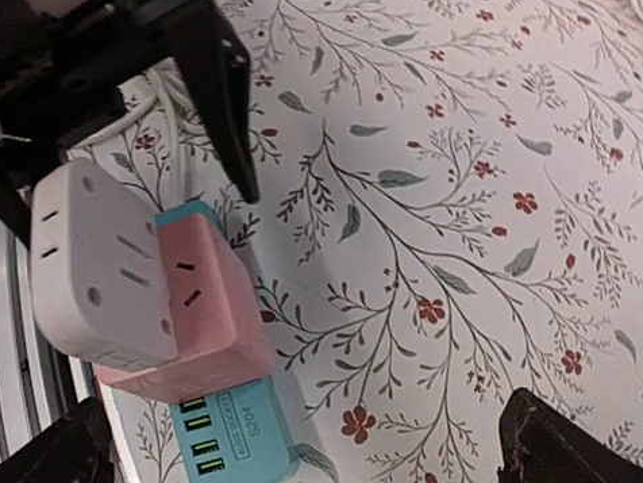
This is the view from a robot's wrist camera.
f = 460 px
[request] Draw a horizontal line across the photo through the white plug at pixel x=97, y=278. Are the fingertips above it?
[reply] No.
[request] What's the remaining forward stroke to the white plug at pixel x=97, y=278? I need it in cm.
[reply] ~3.8 centimetres.
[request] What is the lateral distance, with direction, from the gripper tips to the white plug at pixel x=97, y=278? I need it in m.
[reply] 0.059 metres left.
